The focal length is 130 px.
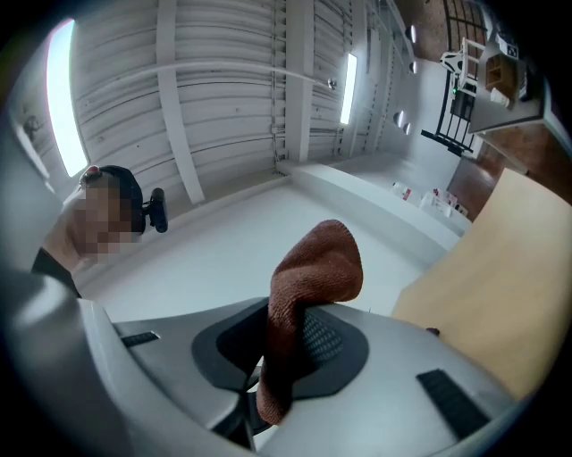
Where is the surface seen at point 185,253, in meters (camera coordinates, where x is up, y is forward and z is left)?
(-0.223, 0.928, 0.796)

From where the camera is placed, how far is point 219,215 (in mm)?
1278

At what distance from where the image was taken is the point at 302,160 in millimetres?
1876

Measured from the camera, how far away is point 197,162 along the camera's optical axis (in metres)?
1.251

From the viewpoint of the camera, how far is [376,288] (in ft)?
2.681

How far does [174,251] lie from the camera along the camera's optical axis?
932 mm

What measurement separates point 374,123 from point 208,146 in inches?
183.89

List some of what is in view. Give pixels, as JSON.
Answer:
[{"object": "brown cloth", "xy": [315, 268]}]

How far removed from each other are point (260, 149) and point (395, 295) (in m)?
2.128

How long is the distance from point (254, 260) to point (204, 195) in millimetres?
955

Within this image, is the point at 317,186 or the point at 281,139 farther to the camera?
the point at 281,139

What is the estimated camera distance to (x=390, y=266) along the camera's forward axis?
957 mm

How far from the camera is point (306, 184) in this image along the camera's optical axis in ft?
5.544

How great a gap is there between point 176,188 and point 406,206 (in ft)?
8.306

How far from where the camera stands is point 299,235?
3.810 ft

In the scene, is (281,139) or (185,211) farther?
(281,139)

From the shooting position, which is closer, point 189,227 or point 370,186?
point 189,227

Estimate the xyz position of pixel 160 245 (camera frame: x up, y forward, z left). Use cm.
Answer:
(-17.7, 94.6, 111.1)
